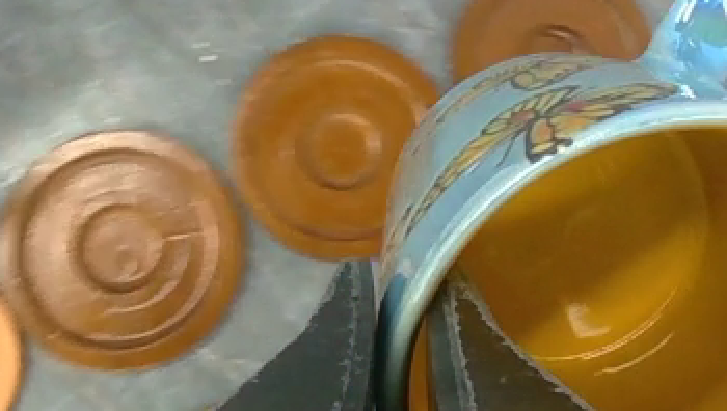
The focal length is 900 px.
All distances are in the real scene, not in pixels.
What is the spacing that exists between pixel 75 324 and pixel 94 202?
5.6 cm

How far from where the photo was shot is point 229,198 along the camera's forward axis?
0.424 meters

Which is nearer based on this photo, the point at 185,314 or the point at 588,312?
the point at 588,312

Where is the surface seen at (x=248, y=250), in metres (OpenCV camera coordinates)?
(-0.054, 0.021, 0.431)

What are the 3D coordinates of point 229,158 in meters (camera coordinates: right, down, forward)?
(-0.063, -0.023, 0.434)

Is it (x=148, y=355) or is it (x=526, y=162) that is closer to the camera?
(x=526, y=162)

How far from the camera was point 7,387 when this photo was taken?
1.327 feet

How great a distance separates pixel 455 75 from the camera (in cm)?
44.6

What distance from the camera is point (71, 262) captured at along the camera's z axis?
413 millimetres

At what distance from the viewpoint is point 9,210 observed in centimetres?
41.3

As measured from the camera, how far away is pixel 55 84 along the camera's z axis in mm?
428

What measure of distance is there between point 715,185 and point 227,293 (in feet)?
0.930

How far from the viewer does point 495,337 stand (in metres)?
0.106

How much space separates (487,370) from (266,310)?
1.118 feet

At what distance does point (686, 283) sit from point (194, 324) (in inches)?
10.95

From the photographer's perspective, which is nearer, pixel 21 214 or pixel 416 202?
pixel 416 202

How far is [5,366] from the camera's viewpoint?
1.330 feet

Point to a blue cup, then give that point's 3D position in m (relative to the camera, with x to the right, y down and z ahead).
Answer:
(703, 275), at (0.067, 0.014, 0.175)
